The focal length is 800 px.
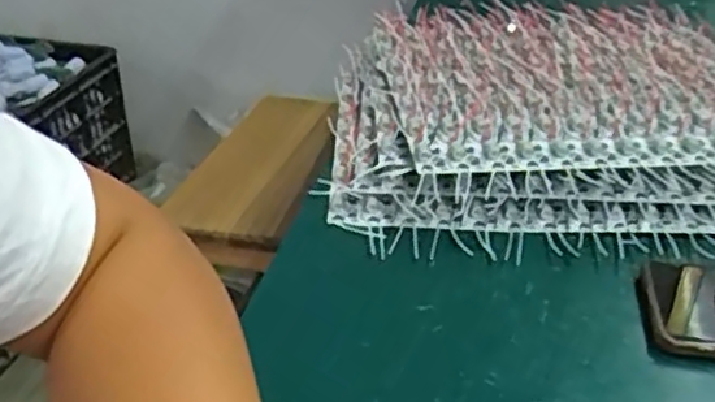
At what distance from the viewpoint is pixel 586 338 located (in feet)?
1.376

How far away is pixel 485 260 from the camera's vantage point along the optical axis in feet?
1.562

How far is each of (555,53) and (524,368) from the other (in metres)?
0.325

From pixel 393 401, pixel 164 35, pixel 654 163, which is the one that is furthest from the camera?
pixel 164 35

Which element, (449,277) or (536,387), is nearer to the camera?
(536,387)

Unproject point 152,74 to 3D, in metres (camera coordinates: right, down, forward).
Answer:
(-0.404, -0.248, 1.621)

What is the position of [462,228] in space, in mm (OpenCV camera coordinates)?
(67, 18, 514)

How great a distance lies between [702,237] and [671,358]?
0.376 feet

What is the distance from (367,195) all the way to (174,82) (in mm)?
1175

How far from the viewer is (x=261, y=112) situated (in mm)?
1157

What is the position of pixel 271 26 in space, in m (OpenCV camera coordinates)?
(-0.157, -0.318, 1.499)

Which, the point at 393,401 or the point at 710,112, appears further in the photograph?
the point at 710,112

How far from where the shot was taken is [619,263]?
18.69 inches

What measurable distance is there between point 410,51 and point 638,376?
34.0 cm

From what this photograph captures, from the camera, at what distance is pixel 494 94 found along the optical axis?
0.577 metres

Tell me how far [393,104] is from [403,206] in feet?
0.323

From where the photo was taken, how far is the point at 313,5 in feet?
4.688

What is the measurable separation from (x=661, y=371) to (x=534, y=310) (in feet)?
0.240

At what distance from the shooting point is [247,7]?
151.8 centimetres

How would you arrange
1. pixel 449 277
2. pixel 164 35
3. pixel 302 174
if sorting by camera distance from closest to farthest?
pixel 449 277 → pixel 302 174 → pixel 164 35

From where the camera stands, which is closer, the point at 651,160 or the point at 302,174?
the point at 651,160

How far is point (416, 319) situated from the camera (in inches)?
17.07

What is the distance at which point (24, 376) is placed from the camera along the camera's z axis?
135.9cm
